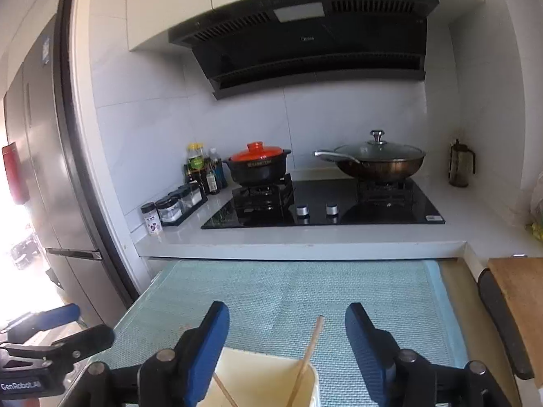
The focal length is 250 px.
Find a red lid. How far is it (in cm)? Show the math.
Position in the image: (254, 151)
Edge pixels: (235, 154), (278, 147)
Size in the image = sqrt((278 - 235)**2 + (154 - 147)**2) = 44 px
Actual size ~ 15.4 cm
Distance from the camera = focal length * actual size / size in the image = 250 * 15.4 / 44 = 87.5 cm
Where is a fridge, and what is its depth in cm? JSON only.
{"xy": [82, 269], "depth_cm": 89.6}
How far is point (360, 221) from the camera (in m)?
0.67
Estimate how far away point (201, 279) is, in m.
0.64
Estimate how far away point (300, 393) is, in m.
0.25
